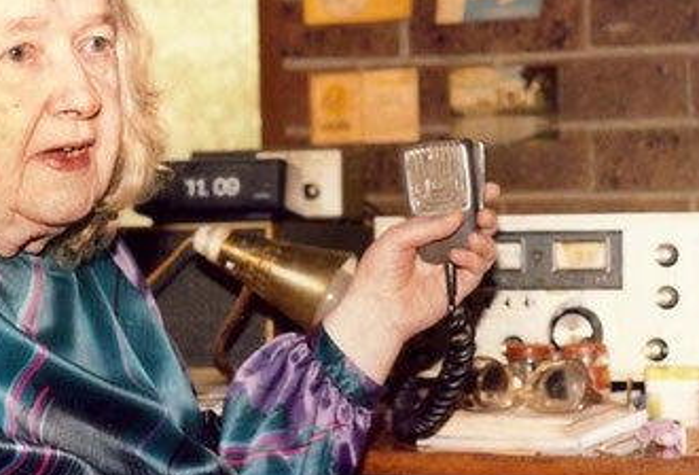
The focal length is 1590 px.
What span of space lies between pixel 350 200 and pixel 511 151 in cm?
57

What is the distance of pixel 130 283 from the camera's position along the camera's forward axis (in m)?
1.75

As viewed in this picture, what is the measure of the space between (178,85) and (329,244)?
0.88 m

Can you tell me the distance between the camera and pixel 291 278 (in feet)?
6.71

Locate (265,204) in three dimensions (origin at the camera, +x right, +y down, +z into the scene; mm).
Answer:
(-117, -46, 2219)

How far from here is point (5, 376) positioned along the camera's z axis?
145 centimetres

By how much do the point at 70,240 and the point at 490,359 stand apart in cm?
58

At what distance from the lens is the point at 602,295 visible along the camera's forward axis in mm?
2107

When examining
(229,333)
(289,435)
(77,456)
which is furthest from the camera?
(229,333)

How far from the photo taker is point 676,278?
6.81ft

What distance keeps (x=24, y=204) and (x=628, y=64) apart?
153 cm

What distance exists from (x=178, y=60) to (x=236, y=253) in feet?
3.35

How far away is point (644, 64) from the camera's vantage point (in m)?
2.76

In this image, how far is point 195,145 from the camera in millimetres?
3030

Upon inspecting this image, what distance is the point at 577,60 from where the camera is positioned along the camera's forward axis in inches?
110

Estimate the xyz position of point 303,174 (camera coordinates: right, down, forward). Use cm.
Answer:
(-7, -9, 231)

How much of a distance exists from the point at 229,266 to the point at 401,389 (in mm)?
297

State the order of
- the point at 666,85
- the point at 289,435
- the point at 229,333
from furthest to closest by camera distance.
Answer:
the point at 666,85 → the point at 229,333 → the point at 289,435

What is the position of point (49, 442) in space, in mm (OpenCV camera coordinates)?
(-277, 189, 1472)

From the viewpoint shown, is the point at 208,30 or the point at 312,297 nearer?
the point at 312,297

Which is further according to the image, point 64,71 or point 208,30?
point 208,30

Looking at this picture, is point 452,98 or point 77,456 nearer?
point 77,456

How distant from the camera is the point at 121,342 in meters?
1.66
